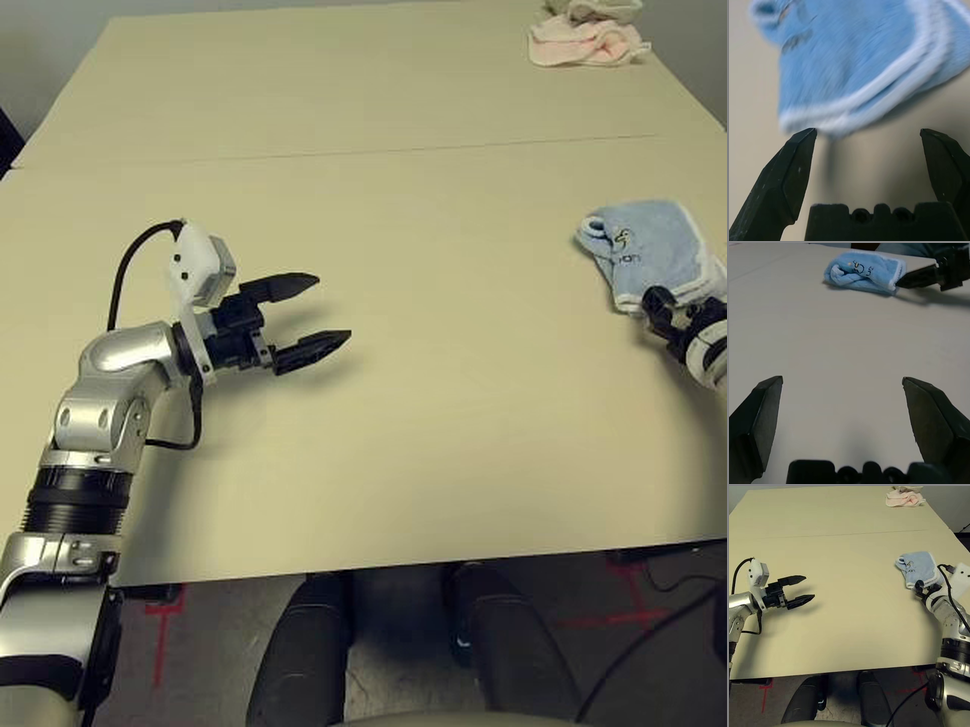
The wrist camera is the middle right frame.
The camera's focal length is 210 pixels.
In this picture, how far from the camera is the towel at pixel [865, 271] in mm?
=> The towel at pixel [865, 271] appears at a camera distance of 418 mm.
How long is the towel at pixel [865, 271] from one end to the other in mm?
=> The overall length of the towel at pixel [865, 271] works out to 146 mm.
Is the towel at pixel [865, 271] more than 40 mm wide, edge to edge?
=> yes
